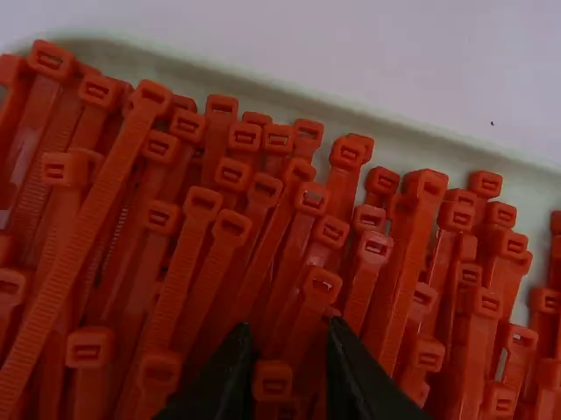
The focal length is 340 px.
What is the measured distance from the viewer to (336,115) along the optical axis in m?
0.107

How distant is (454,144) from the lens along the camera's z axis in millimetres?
110

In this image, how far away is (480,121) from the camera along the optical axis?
12.4 cm

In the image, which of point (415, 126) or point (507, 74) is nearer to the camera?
point (415, 126)

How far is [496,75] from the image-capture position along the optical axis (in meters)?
0.128

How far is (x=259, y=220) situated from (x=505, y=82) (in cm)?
10.9

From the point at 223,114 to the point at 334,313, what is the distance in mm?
64

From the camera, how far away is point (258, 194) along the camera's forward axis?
94 mm

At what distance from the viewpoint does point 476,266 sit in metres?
0.103

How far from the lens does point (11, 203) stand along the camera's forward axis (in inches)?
3.37

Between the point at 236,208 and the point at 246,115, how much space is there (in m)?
0.028

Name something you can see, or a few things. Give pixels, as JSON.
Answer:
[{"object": "cable tie", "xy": [272, 381]}]

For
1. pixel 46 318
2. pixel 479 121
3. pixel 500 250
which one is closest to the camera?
pixel 46 318

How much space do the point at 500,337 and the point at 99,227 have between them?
118 mm

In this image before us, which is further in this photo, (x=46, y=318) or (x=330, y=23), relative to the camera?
(x=330, y=23)

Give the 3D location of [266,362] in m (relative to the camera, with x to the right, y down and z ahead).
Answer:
(-0.005, 0.038, 0.086)

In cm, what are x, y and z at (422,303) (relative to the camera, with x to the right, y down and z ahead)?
(3.9, 2.6, 9.8)

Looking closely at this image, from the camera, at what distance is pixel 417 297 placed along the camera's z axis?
99 millimetres
